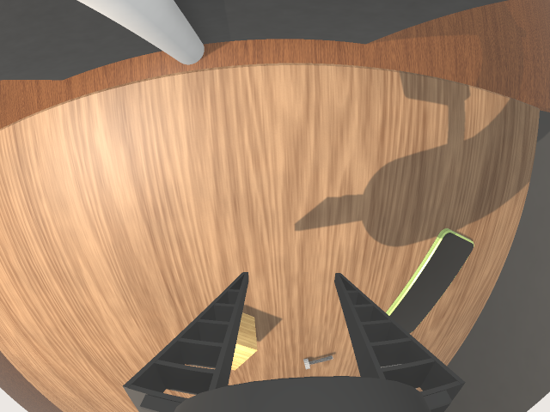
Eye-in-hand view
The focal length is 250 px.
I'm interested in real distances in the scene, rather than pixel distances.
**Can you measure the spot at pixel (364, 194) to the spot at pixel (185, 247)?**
It's about 161 millimeters.

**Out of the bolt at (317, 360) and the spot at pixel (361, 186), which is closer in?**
It's the spot at pixel (361, 186).

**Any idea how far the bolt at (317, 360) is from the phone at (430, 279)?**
The distance is about 176 millimeters.

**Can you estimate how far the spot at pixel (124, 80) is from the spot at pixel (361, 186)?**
The distance is about 791 millimeters.

